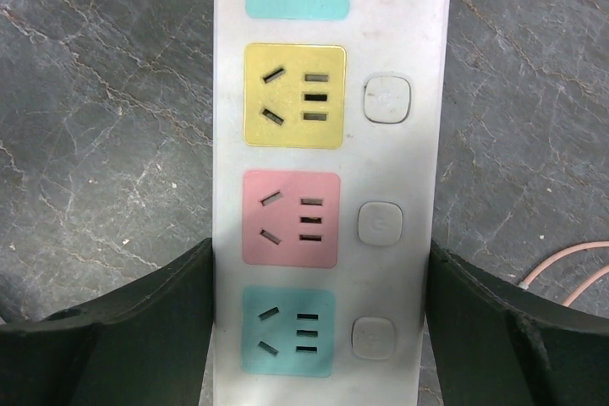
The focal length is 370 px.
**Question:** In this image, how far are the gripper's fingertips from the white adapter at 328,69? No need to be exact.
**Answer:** 3 inches

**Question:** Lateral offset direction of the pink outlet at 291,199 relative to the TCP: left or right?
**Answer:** Left

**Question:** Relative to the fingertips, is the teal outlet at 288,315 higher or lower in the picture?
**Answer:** Lower

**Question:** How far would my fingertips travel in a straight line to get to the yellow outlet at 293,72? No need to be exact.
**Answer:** 3 inches

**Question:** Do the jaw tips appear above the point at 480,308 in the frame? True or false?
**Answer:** True

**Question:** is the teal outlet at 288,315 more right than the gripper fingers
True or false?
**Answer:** False

